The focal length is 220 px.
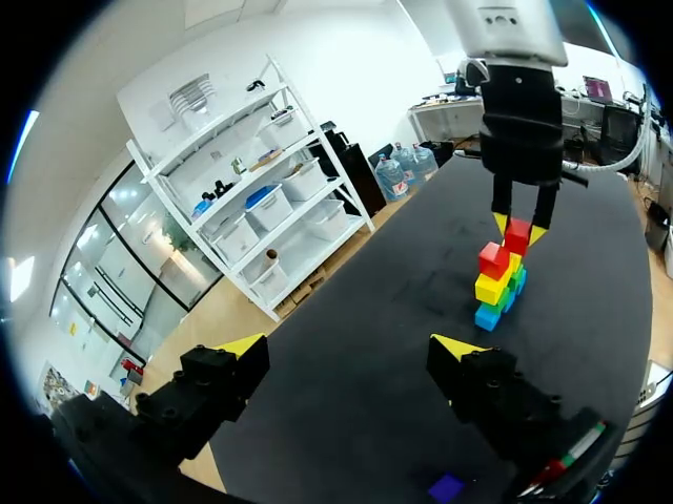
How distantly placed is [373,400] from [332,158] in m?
1.61

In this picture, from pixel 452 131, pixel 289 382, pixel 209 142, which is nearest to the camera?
pixel 289 382

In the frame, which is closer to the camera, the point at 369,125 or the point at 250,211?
the point at 250,211

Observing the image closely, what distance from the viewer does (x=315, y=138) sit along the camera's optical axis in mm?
1417

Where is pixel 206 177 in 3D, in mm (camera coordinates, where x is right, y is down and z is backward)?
(-1127, -634, -1446)

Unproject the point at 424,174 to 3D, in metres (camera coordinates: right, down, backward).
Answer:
(0.737, -0.777, -1.912)

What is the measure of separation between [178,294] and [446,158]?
150.92 inches

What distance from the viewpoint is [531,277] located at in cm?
27.0

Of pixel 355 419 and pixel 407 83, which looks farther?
pixel 407 83

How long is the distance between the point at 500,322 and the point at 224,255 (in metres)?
1.53

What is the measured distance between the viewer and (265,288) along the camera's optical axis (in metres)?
1.52

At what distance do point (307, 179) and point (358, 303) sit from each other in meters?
1.29

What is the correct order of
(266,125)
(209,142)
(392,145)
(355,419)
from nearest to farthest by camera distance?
(355,419), (266,125), (209,142), (392,145)

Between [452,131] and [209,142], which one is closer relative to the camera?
[209,142]

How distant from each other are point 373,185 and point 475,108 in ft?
6.27

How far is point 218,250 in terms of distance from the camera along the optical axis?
1301mm

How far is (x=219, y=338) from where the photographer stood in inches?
70.55

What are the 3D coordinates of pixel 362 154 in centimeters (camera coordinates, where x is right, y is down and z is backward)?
(14.0, -91.1, -183.3)

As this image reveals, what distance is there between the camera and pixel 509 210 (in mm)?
201

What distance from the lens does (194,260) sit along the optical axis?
2.54 meters

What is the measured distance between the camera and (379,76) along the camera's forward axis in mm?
1918

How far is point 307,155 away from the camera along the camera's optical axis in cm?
185.9

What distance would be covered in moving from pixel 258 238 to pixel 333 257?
0.69 meters
